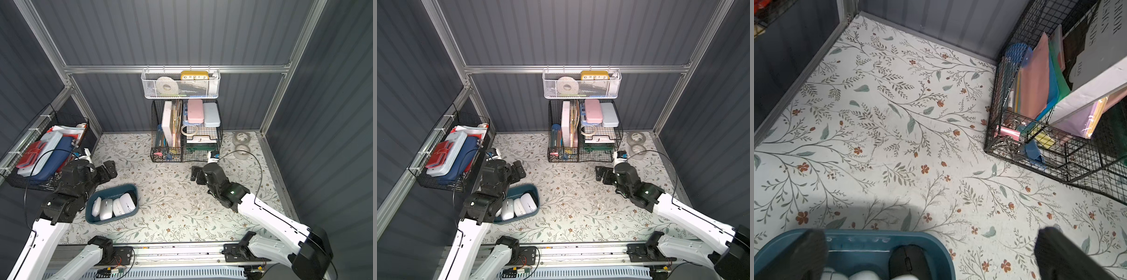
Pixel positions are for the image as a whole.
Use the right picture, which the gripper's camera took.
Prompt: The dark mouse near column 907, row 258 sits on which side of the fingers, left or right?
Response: Left

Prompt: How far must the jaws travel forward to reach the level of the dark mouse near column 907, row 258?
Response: 13.2cm

